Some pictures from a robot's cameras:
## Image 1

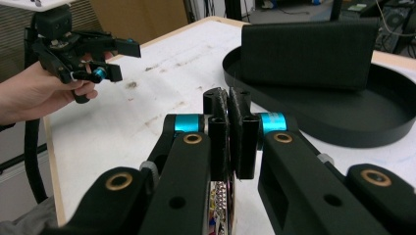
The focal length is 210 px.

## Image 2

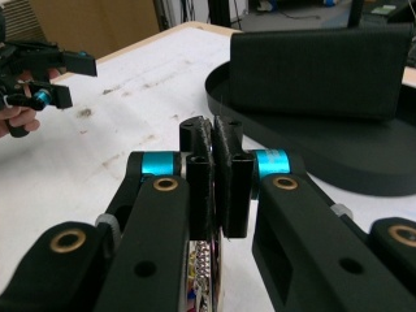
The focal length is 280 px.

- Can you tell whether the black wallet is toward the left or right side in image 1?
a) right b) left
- a)
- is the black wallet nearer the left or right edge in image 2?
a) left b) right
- b)
